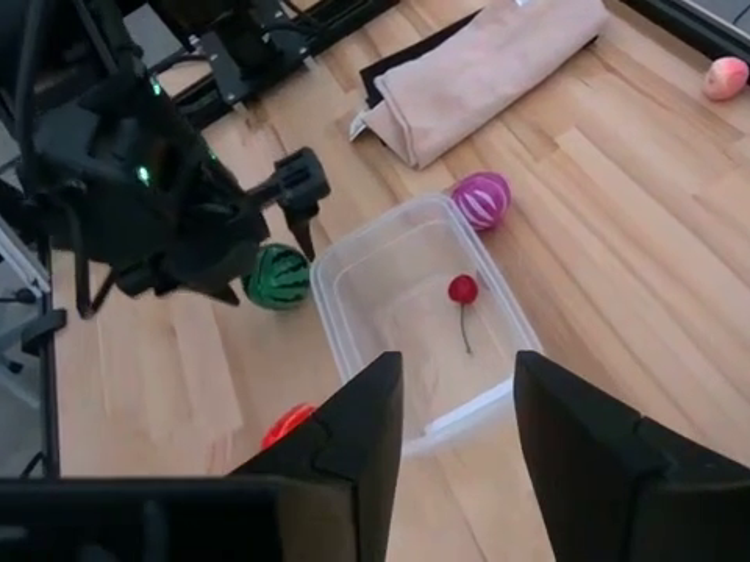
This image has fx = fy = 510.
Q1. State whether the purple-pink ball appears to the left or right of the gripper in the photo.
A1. Right.

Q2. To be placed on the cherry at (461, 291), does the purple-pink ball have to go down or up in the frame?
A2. Down.

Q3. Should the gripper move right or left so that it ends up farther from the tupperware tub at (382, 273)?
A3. Right.

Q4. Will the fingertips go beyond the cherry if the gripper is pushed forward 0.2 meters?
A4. No.

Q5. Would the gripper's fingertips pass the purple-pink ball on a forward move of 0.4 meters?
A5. Yes.

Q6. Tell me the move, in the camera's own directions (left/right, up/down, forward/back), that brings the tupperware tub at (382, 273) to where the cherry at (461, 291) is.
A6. 0.065 meters to the right, then 0.014 meters down, then 0.007 meters back.

